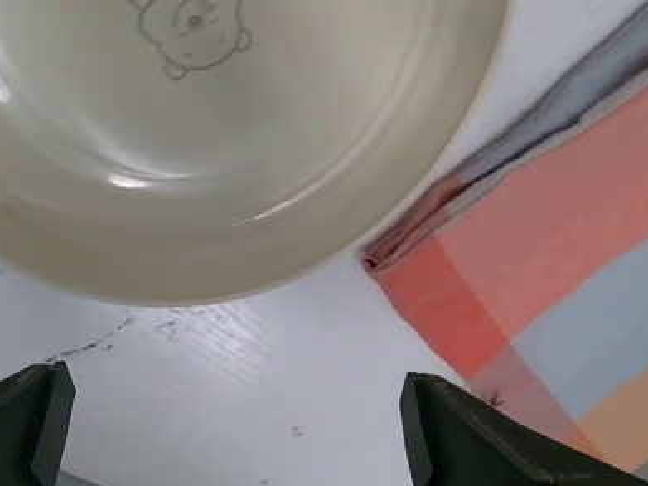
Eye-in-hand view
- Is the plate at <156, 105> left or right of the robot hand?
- Looks like left.
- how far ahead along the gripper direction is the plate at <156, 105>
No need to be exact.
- 11cm more.
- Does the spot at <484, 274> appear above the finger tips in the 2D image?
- Yes.
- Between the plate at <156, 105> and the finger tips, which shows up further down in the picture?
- The finger tips are further down in the picture.
